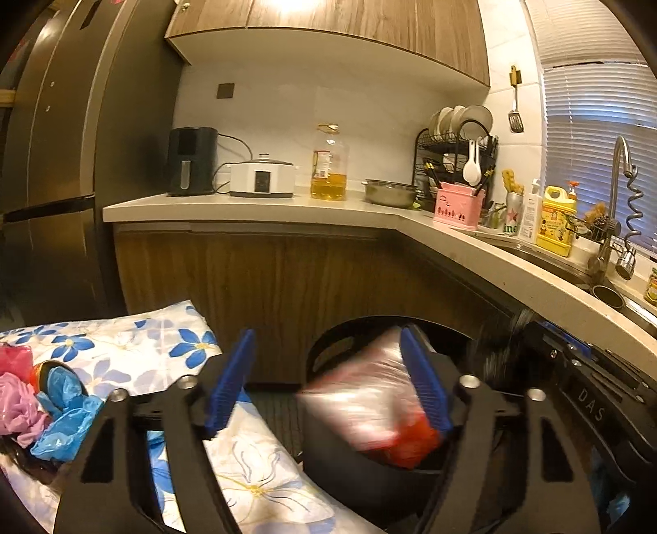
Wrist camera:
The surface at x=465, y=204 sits 68.2cm from the camera.
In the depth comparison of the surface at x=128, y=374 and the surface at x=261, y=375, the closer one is the surface at x=128, y=374.
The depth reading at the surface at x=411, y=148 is 125.6cm.
